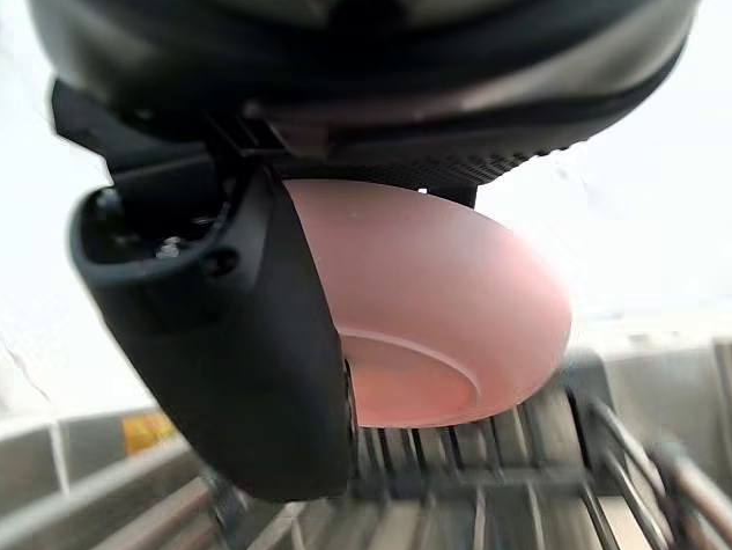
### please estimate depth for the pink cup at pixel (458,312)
0.085 m

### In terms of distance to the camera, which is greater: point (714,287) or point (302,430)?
point (714,287)

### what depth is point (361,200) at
0.081 m

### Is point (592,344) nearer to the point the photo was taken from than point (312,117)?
no

